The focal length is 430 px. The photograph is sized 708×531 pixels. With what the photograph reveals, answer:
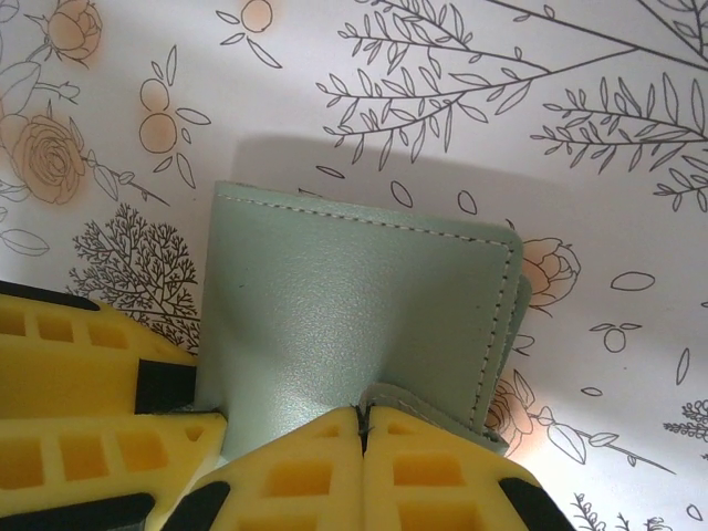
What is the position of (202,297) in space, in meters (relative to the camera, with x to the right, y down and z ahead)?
(-0.043, 0.009, 0.119)

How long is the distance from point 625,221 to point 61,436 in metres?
0.121

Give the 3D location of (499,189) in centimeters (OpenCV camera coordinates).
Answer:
(3.2, -1.7, 9.8)

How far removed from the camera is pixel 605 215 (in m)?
0.093

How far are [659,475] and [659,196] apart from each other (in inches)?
2.55

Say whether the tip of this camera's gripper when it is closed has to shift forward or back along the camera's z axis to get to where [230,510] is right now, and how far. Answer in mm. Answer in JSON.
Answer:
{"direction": "back", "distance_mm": 37}

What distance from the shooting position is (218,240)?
11.3 cm

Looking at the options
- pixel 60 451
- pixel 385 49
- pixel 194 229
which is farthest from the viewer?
pixel 194 229

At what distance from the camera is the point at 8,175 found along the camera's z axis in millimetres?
140

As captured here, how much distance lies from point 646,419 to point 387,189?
0.080m

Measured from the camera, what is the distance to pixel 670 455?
0.322 ft

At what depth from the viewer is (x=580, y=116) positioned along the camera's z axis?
91 millimetres

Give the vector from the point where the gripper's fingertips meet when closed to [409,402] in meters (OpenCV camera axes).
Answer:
(0.011, -0.005, 0.003)

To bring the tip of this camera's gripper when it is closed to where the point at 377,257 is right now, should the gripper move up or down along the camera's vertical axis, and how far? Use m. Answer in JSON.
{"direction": "up", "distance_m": 0.037}

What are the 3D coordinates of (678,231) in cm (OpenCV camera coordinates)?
(6.7, -0.7, 8.9)

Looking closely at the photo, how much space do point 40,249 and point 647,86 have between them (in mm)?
176

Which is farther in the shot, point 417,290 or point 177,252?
point 177,252

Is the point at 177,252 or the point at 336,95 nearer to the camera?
the point at 336,95

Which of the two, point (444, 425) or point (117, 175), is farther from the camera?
point (117, 175)

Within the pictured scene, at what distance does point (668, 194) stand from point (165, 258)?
5.07 inches

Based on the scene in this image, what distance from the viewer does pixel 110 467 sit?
0.267 ft

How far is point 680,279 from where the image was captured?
91 mm

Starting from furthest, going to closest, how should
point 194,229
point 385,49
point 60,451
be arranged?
point 194,229, point 385,49, point 60,451

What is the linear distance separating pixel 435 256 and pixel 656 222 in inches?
1.85

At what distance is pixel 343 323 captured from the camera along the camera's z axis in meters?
0.102

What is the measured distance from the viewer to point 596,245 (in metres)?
0.094

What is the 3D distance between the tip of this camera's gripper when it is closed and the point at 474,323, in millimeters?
33
